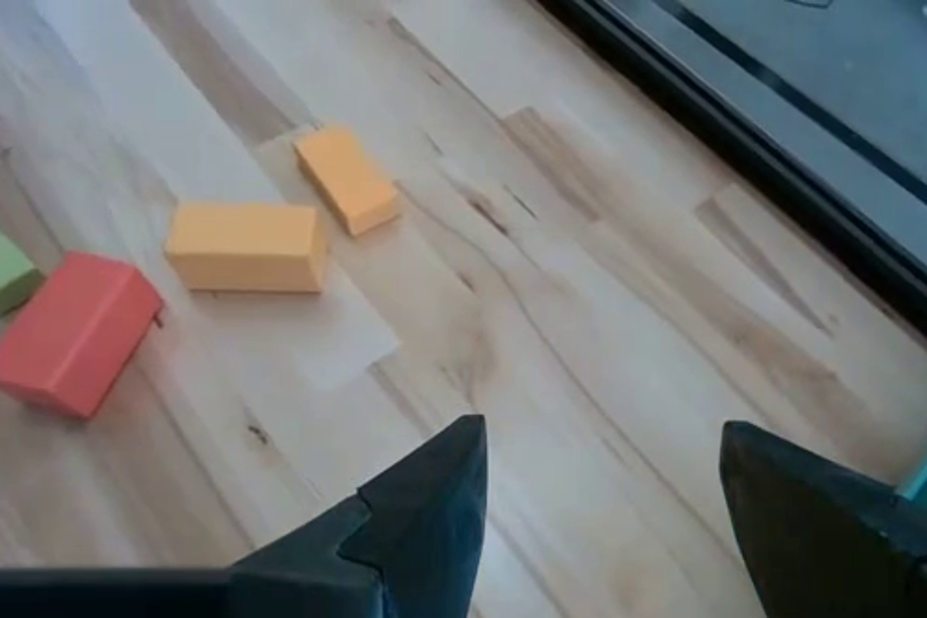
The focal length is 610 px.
With the wrist camera held in place, toward which side should the red block @ <56, 357> be moved to centre it horizontally in the image?
Options: left | right
right
In the image, to move the red block @ <56, 357> to the orange block @ <344, 170>, is the direction down or up?
Options: down | up
up
In this photo, with respect to the orange block @ <344, 170>, does the red block @ <56, 357> appear left or right?
Options: left | right
left
